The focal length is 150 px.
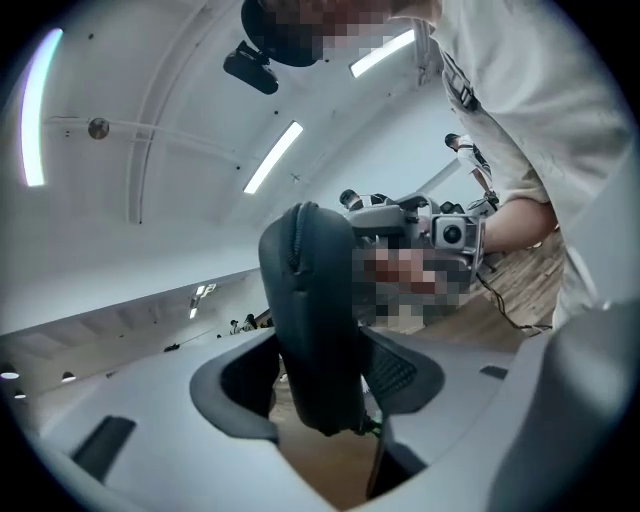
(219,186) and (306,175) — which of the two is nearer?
(219,186)

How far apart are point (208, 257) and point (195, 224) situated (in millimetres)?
741

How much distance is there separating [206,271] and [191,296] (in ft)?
8.860

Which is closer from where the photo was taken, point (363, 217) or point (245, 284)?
point (363, 217)

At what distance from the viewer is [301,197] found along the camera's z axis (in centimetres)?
330.0

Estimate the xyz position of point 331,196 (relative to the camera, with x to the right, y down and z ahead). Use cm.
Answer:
(26.5, -121.5, 298.6)

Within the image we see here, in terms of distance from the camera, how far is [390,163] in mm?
2325

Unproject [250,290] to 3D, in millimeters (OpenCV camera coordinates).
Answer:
(-2268, 1171, 4734)

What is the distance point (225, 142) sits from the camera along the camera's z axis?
1655 millimetres

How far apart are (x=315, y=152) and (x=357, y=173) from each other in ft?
3.050

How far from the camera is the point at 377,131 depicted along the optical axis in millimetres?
2290

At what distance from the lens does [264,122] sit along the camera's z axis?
5.628 ft

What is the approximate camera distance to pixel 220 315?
4.760 meters

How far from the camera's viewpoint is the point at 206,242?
2375mm

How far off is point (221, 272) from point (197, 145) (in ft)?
6.501

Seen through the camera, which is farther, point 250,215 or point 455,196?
point 250,215

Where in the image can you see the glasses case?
(315, 330)

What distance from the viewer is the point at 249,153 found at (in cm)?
203.7
